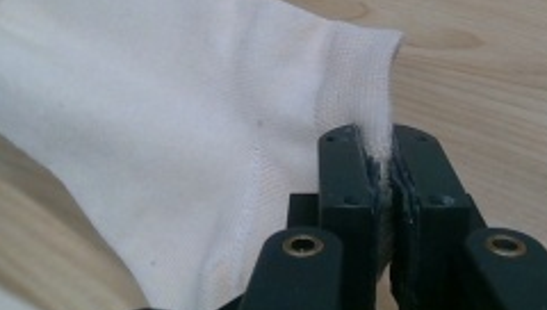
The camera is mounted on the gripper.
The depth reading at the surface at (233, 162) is 11.2 cm.
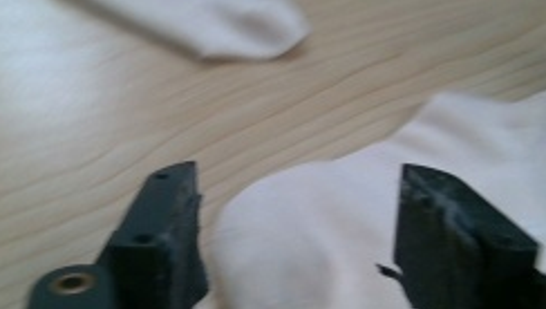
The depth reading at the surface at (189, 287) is 8.7 cm.
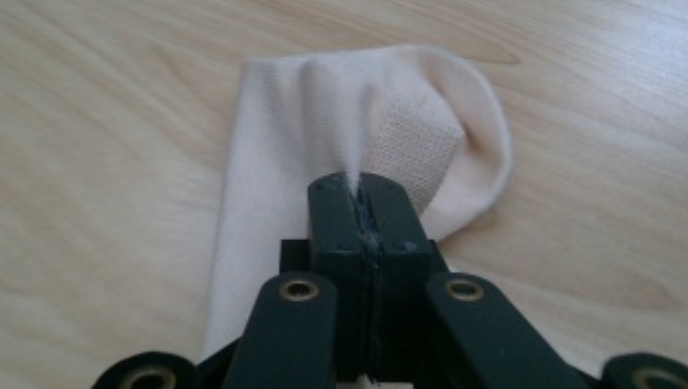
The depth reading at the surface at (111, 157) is 15.9 cm.
